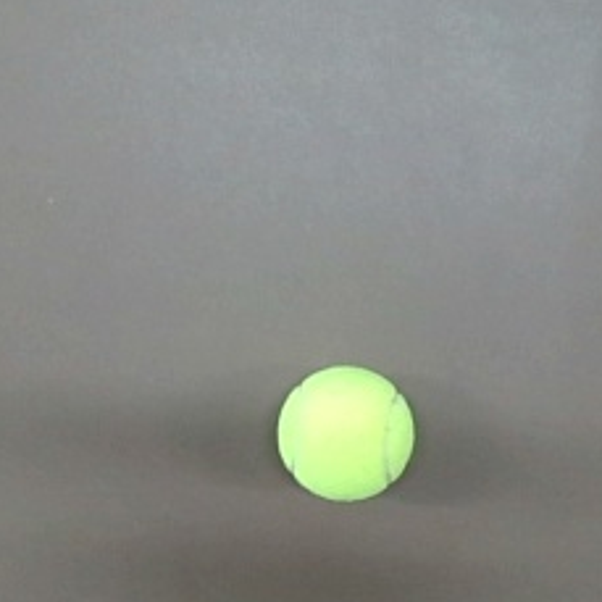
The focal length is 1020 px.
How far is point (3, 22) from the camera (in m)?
0.520
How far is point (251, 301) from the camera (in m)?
0.527
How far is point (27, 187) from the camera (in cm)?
52.7
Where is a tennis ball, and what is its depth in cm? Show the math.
Pixel: (345, 421)
Edge pixels: (285, 403), (405, 463)
Size in the image = √((405 - 285)² + (463 - 403)²) = 134 px
Actual size ≈ 6.4 cm
Distance = focal length × actual size / size in the image = 1020 × 6.4 / 134 = 48.7 cm
